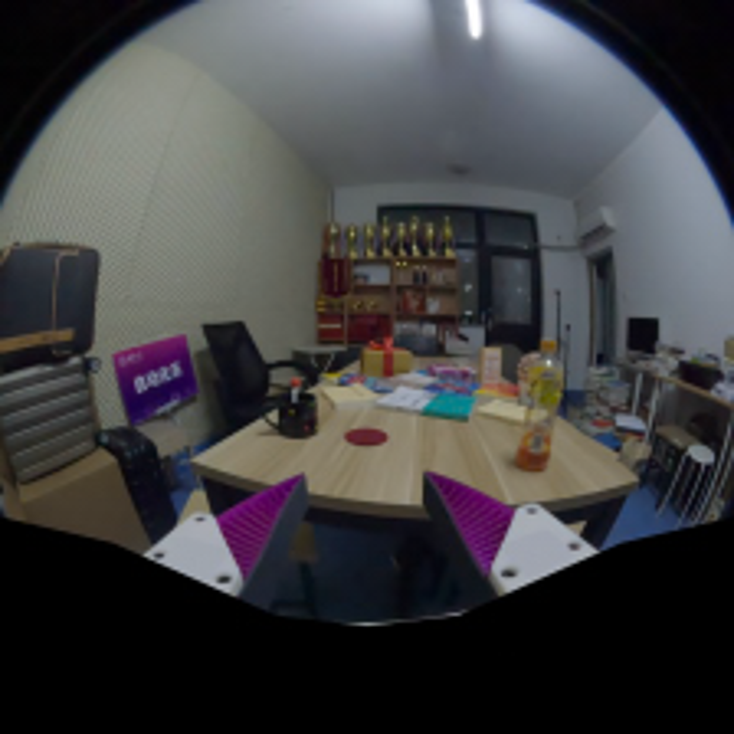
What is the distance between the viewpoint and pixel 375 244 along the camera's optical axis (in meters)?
3.424

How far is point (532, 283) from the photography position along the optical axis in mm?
3392

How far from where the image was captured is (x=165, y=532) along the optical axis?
0.835m

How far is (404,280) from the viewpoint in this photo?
3.417 metres

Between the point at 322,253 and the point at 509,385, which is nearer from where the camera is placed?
the point at 509,385

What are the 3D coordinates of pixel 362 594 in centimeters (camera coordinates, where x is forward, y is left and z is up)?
(83.1, 2.0, -87.6)

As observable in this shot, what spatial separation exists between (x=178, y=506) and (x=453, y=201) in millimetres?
4353

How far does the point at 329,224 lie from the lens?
3.545m

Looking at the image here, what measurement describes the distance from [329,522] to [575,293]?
4.415m

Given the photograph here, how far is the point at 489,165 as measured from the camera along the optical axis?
2602mm

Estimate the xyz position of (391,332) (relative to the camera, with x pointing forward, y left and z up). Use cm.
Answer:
(353.1, -30.0, 41.2)

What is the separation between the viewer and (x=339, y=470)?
0.449 m

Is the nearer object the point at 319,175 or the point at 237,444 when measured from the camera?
the point at 237,444

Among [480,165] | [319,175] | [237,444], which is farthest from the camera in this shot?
[319,175]

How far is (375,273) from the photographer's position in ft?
11.501

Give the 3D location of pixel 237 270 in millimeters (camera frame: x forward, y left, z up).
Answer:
(2034, 1034, 762)

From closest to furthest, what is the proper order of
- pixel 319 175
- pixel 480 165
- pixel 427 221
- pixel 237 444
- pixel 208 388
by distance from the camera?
pixel 237 444, pixel 208 388, pixel 480 165, pixel 319 175, pixel 427 221

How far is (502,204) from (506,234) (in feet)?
1.493

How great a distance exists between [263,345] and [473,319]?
2.661 m

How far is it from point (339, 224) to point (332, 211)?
306 millimetres

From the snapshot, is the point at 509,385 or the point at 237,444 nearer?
the point at 237,444

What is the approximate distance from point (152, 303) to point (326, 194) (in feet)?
9.771

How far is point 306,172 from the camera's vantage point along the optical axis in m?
2.774
